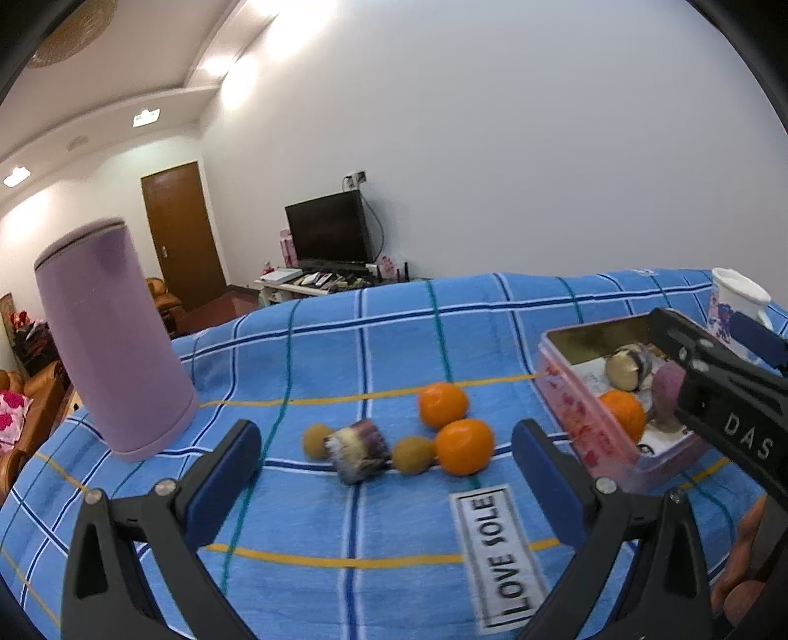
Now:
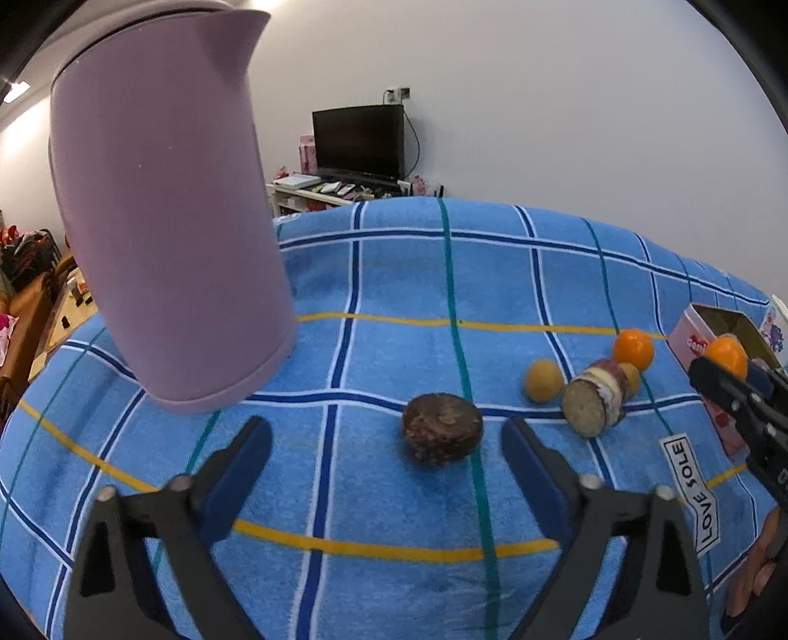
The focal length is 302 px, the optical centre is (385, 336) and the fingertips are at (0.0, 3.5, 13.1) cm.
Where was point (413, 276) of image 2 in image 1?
[269, 369]
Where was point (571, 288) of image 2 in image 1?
[397, 355]
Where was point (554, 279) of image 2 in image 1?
[380, 350]
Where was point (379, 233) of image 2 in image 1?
[246, 339]
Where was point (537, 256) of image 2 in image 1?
[364, 333]
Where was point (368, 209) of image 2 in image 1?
[243, 322]
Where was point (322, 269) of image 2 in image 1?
[217, 370]
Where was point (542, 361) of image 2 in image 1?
[318, 426]
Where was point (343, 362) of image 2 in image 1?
[205, 431]
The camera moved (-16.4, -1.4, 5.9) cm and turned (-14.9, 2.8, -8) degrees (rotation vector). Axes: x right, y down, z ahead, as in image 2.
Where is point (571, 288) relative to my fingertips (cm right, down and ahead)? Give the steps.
In image 1: (397, 355)
Lens distortion: too large to triangulate
Depth by eye: about 22.7 cm
Right of the camera: about 16.4 cm
Down from the camera: about -4.2 cm
Offset = (right, down, depth) - fingertips = (16.4, -4.2, 22.7) - (0.0, 3.5, 13.1) = (16.4, -7.7, 9.6) cm
Between the fingers? no
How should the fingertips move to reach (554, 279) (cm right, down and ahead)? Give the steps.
In image 1: (380, 350)
Lens distortion: too large to triangulate
Depth by eye: about 23.0 cm
Right of the camera: about 14.8 cm
Down from the camera: about -5.0 cm
Offset = (right, down, depth) - fingertips = (14.8, -5.0, 23.0) - (0.0, 3.5, 13.1) = (14.8, -8.5, 9.9) cm
Between the fingers? no
